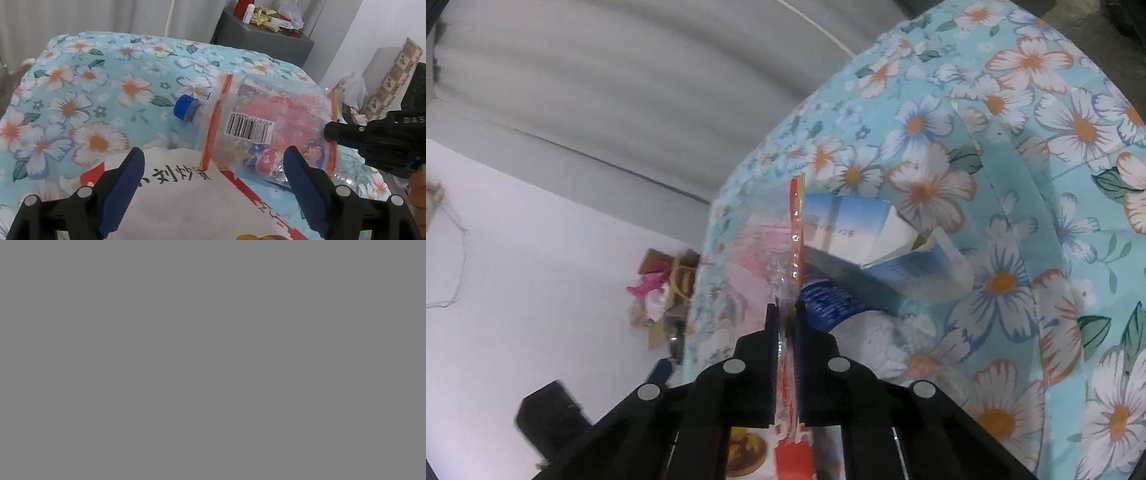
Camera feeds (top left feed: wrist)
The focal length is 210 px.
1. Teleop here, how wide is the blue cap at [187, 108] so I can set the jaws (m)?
~0.028 m
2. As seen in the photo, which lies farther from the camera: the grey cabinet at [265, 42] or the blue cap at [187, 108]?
the grey cabinet
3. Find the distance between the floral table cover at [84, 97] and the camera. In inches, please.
~9.7 in
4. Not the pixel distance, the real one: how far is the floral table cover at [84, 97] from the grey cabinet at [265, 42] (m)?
~0.950 m
